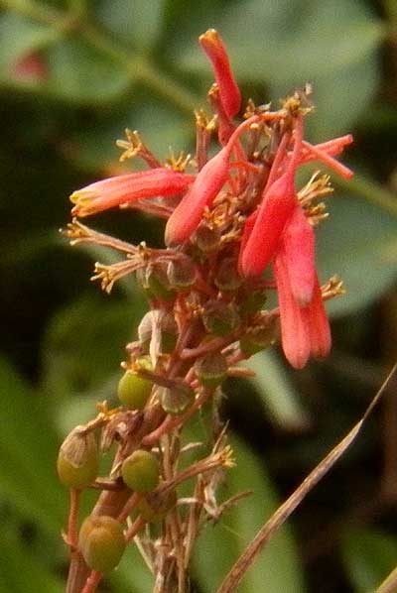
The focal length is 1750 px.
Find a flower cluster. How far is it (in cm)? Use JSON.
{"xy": [241, 199], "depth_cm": 38.8}
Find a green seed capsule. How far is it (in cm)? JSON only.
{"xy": [77, 460], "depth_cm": 38.8}
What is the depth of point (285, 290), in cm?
37.8
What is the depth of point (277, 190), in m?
0.378
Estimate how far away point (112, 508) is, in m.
0.389
